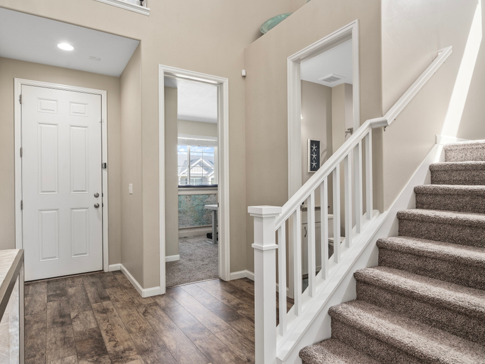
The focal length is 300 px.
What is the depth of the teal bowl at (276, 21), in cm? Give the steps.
Edge pixels: (262, 33), (290, 12)
Physical size ≈ 40.2 cm
Apparent size = √((290 − 262)² + (33 − 12)²) = 35 px
Distance = focal length × physical size / apparent size = 300 × 40.2 / 35 = 344.6 cm
